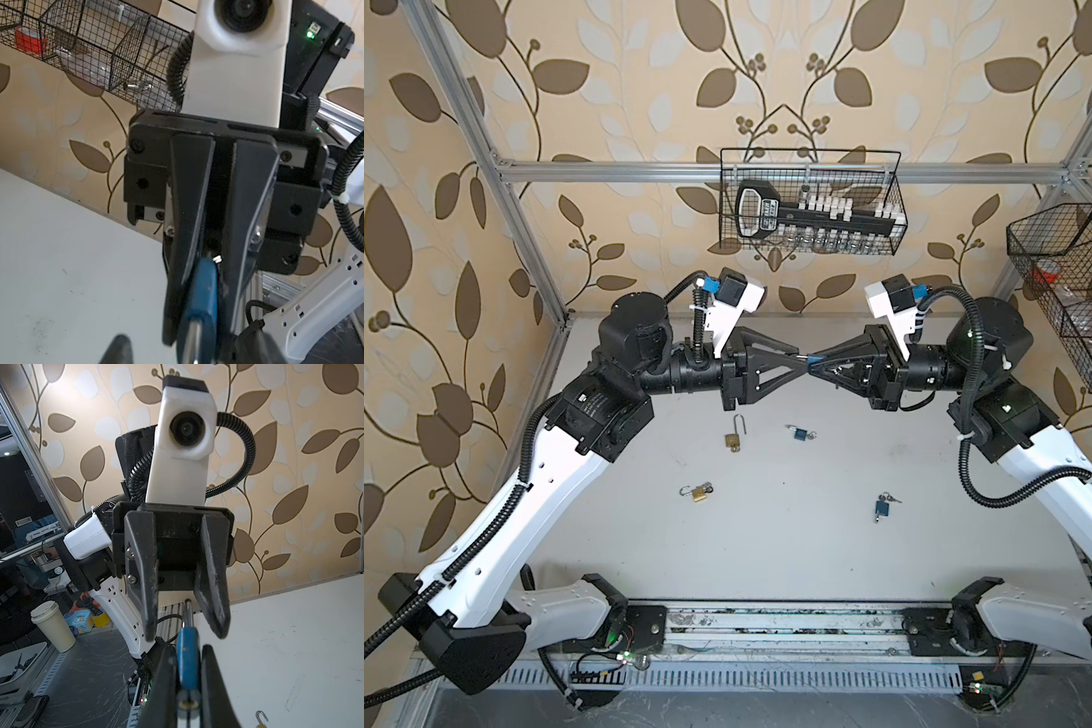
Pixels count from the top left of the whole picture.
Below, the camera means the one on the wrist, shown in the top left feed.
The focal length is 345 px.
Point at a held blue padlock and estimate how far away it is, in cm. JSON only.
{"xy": [202, 292], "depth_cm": 10.4}
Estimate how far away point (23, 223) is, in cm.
69.5
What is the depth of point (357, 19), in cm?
60.8
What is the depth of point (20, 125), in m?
0.823
